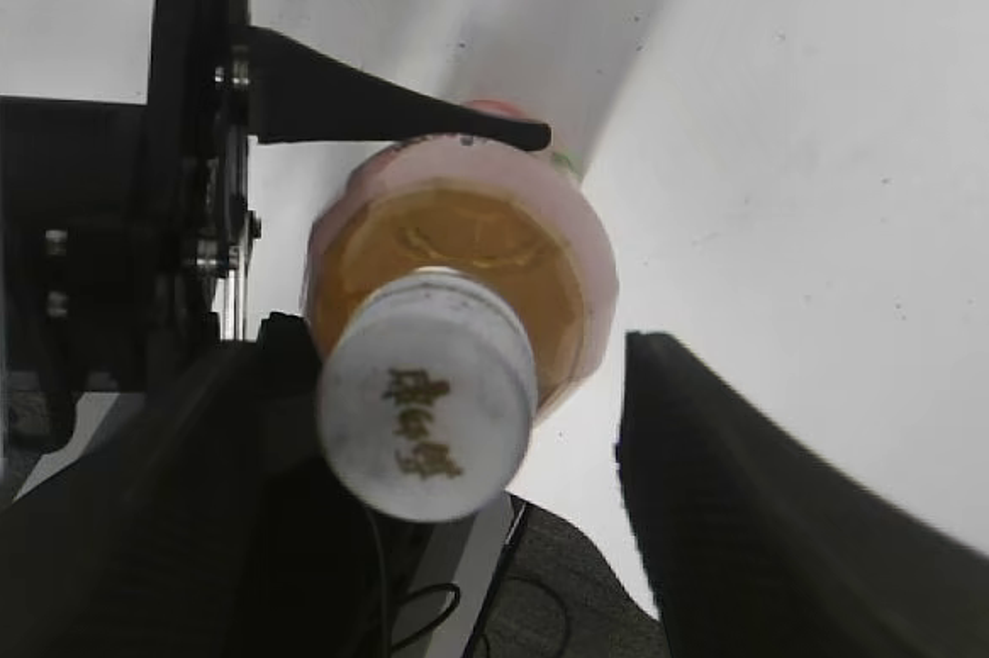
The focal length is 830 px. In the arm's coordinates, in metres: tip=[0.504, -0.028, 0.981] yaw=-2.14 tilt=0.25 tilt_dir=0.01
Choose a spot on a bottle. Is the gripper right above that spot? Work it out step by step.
Bottle: pixel (458, 297)
Where the gripper would land: (442, 398)
Error right in the picture ≈ 0.002 m
Error up in the picture ≈ 0.017 m
Picture right, in the arm's axes = (cos(yaw), sin(yaw)) = (cos(-2.14), sin(-2.14)) = (-0.539, -0.842)
Picture up, in the arm's axes = (-sin(yaw), cos(yaw)) = (0.842, -0.539)
Move = error right × picture right + error up × picture up = 0.002 × (-0.539, -0.842) + 0.017 × (0.842, -0.539) = (0.013, -0.011) m
New position = tip + move = (0.504, -0.028) + (0.013, -0.011) = (0.517, -0.039) m
Distance to move = √(0.013² + (-0.011)²) = 0.017 m
Lined up (within 0.02 m)? 0.017 < 0.02, so yes
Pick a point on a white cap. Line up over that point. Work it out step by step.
White cap: pixel (430, 373)
Where the gripper would land: (442, 398)
Error right in the picture ≈ 0.000 m
Error up in the picture ≈ 0.009 m
Picture right, in the arm's axes = (cos(yaw), sin(yaw)) = (cos(-2.14), sin(-2.14)) = (-0.539, -0.842)
Picture up, in the arm's axes = (-sin(yaw), cos(yaw)) = (0.842, -0.539)
Move = error right × picture right + error up × picture up = 0.000 × (-0.539, -0.842) + 0.009 × (0.842, -0.539) = (0.008, -0.005) m
New position = tip + move = (0.504, -0.028) + (0.008, -0.005) = (0.512, -0.033) m
Distance to move = √(0.008² + (-0.005)²) = 0.009 m
Already lined up (within 0.02 m)? 0.009 < 0.02, so yes
